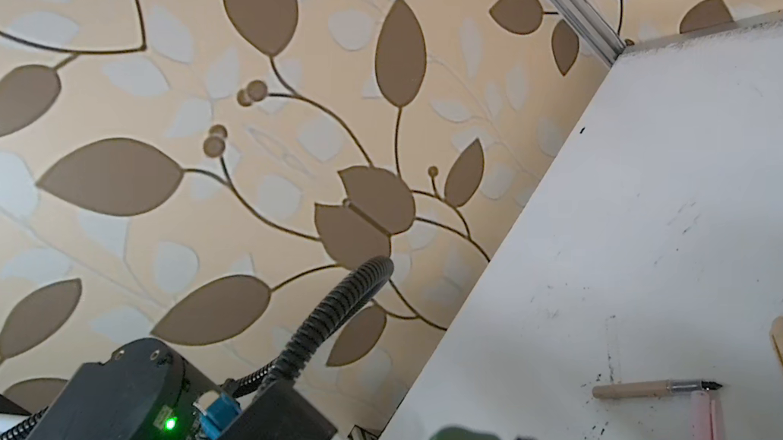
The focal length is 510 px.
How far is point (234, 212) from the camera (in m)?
0.712
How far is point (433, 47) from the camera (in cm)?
80.5
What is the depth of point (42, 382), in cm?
64.1
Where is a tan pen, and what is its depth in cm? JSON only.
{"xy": [674, 386], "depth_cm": 41.6}
